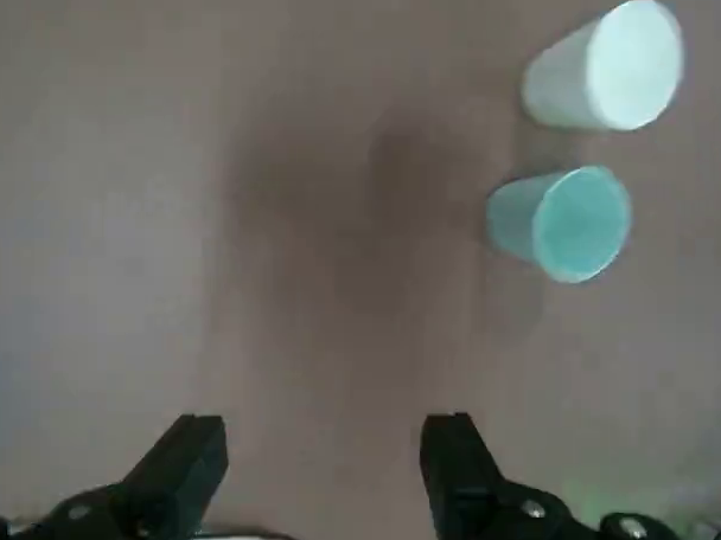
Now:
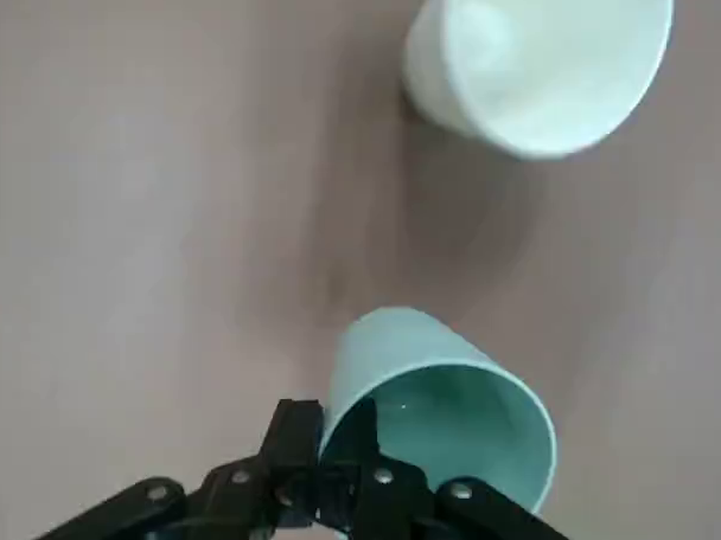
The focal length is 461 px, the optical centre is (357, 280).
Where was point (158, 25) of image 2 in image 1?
[392, 52]
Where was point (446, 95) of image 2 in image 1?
[569, 100]
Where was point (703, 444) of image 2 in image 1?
[678, 362]
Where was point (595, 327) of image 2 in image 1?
[615, 268]
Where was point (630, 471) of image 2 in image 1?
[634, 380]
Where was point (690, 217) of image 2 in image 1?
[668, 199]
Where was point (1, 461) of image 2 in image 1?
[241, 335]
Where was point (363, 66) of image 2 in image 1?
[497, 88]
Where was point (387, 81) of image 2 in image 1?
[508, 98]
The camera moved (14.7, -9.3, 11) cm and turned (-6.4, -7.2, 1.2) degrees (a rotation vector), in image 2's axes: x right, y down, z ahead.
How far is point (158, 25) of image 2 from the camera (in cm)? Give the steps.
Same point in image 1: (392, 52)
Lens distortion: small
Without the rotation = (392, 52) rotated by (6.4, 7.2, -1.2) degrees = (450, -22)
Shift in x = 450 − 158 = 292 px
Pixels from centre = 450 − 357 = 93 px
Depth = (focal length × move right − pixels from centre × move ahead) / shift = (461 × 14.7 − 93 × 11) / 292 = (6776.7 − 1023) / 292 = 5753.7 / 292 = 19.7 cm
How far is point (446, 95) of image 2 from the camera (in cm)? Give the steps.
Same point in image 1: (569, 100)
Lens distortion: small
Without the rotation = (569, 100) rotated by (6.4, 7.2, -1.2) degrees = (653, 16)
Shift in x = 653 − 446 = 207 px
Pixels from centre = 653 − 357 = 296 px
Depth = (focal length × move right − pixels from centre × move ahead) / shift = (461 × 14.7 − 296 × 11) / 207 = (6776.7 − 3256) / 207 = 3520.7 / 207 = 17.0 cm
